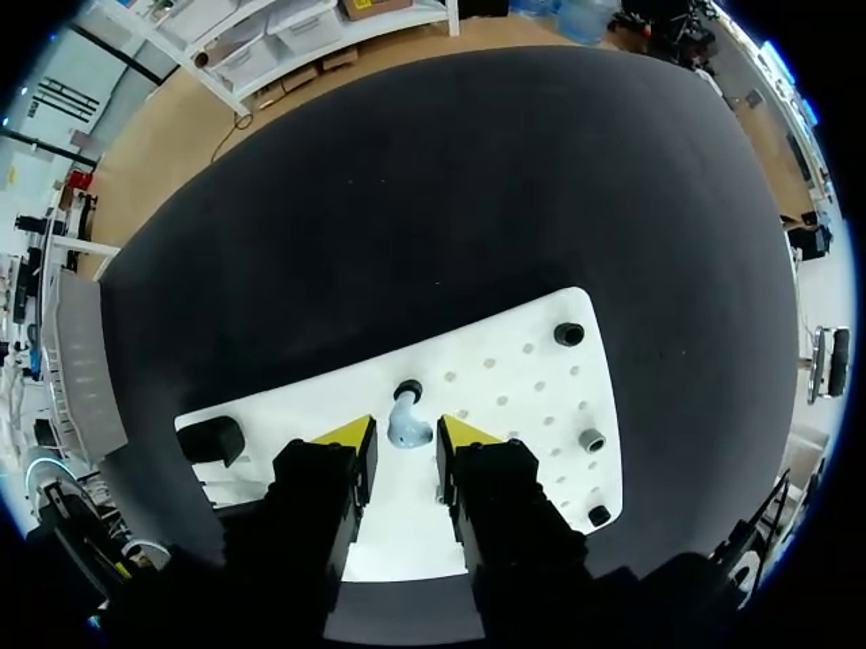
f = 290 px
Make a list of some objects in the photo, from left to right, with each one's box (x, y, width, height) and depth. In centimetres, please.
1. white perforated board: [176, 288, 446, 293]; 12.7 cm
2. black cylindrical cap: [553, 323, 32, 24]; 11.7 cm
3. black cylindrical cap: [589, 506, 23, 21]; 11.2 cm

